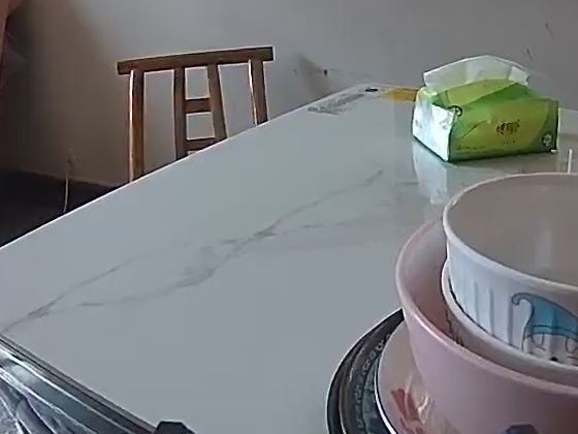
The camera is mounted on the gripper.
Laying a cloth over one half of the frame, left or right, which half leaves the green tissue pack uncovered?
left
If the hand sits mid-frame, which side of it, right or left, has more room to spare because of the green tissue pack?
left
